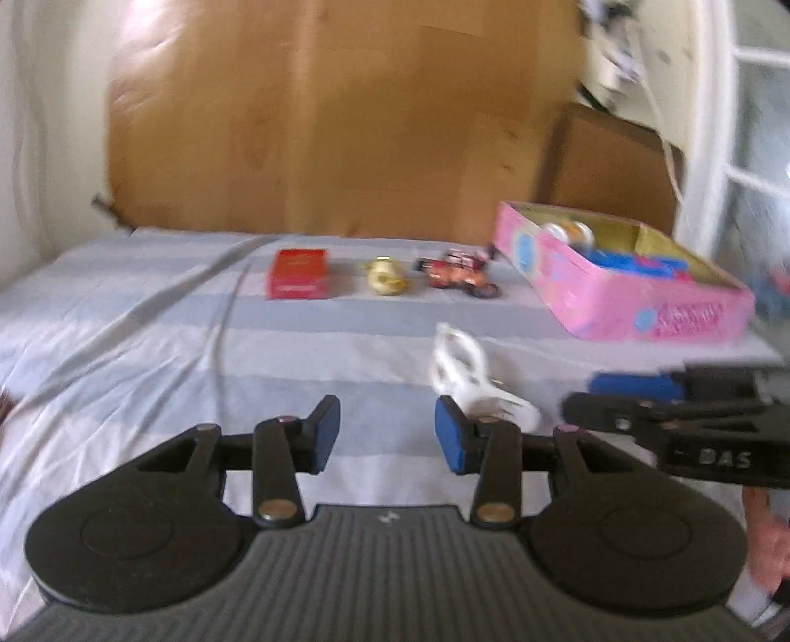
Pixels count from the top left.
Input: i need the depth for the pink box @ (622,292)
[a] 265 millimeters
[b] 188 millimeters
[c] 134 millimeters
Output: [a] 265 millimeters
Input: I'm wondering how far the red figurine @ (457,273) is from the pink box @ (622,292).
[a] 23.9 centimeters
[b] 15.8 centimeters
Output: [b] 15.8 centimeters
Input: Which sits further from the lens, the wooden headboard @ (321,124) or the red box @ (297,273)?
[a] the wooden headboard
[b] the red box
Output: [a] the wooden headboard
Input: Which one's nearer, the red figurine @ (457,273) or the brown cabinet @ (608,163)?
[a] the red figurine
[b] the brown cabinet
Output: [a] the red figurine
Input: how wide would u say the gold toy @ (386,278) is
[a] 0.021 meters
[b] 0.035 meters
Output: [b] 0.035 meters
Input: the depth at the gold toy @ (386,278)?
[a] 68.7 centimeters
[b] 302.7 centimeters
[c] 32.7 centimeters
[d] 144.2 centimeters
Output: [c] 32.7 centimeters
